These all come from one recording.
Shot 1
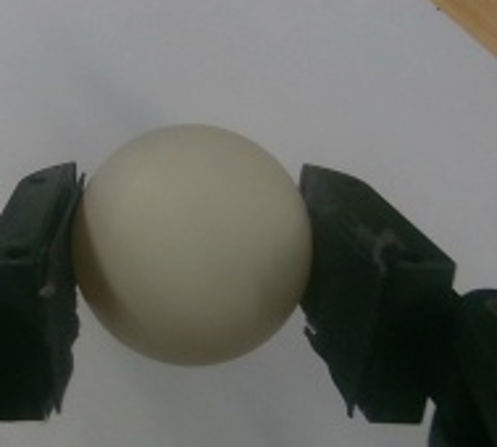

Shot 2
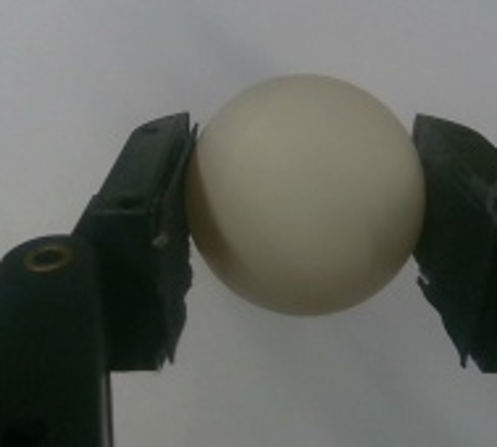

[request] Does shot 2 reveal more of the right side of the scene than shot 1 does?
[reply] no
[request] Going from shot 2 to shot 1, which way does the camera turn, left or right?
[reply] right
